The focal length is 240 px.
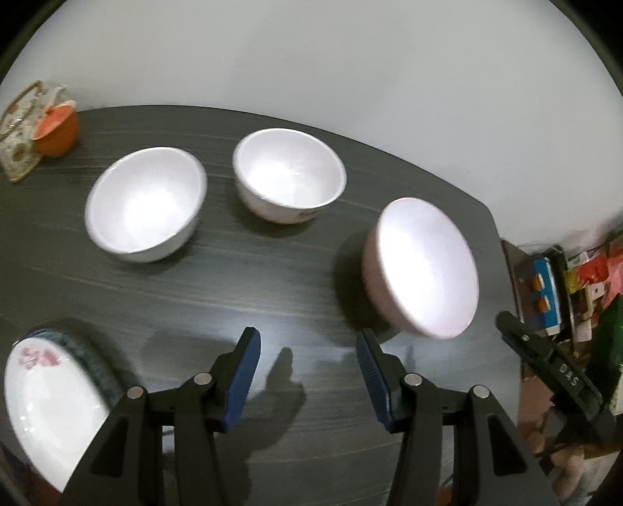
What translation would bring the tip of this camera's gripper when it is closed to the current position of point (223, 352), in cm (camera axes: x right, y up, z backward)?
(-7.5, -4.0, -6.4)

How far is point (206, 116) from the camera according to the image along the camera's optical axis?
0.286 meters

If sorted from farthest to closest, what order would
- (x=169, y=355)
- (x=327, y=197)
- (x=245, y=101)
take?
(x=245, y=101)
(x=327, y=197)
(x=169, y=355)

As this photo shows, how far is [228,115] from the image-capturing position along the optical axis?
299mm

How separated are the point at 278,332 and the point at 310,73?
13.22 inches

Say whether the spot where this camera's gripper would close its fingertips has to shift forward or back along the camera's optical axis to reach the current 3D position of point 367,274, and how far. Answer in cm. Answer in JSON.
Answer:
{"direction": "forward", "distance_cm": 8.0}

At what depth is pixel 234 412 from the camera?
6.7 cm

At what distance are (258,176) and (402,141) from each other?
271 mm

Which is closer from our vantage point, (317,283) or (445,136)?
(317,283)

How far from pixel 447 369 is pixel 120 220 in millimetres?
425

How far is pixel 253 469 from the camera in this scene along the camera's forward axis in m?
0.159

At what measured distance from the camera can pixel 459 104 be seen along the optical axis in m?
0.261

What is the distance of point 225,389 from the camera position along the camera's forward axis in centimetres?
6.8

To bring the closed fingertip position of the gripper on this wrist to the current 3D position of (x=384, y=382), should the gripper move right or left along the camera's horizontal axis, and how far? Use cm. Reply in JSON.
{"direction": "right", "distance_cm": 2.6}

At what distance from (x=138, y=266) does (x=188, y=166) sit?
0.107 meters

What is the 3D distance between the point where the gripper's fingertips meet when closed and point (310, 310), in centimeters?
10.5

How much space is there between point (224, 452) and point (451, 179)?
57.8 cm

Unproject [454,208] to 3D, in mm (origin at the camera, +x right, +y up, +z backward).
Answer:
(286, 118, -399)

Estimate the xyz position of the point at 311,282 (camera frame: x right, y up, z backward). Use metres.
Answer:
(0.003, -0.015, -0.246)

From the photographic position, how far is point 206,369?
0.603ft

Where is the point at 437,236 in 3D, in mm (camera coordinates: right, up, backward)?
(148, 37, -247)

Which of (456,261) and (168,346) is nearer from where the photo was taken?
(168,346)

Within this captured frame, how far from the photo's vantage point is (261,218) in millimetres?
253

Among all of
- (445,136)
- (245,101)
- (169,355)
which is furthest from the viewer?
(445,136)

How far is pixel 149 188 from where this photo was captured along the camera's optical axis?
0.195m

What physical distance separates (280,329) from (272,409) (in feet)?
0.252
